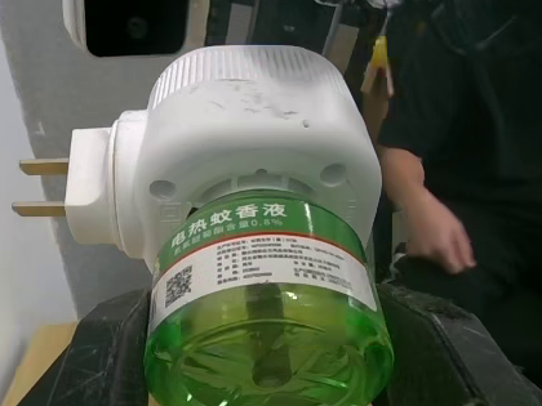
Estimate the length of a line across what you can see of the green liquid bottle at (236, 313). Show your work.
True size ≈ 3.5 cm
Edges: (151, 313), (381, 313)
Apparent size = 381 − 151 = 230 px
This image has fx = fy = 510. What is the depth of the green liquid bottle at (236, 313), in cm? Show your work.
Depth = focal length × true size / apparent size = 510 × 3.5 / 230 = 7.8 cm
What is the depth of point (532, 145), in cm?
89.4
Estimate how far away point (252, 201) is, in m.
0.084
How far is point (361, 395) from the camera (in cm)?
8.5
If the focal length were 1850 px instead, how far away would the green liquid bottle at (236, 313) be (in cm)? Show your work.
Depth = focal length × true size / apparent size = 1850 × 3.5 / 230 = 28.2 cm
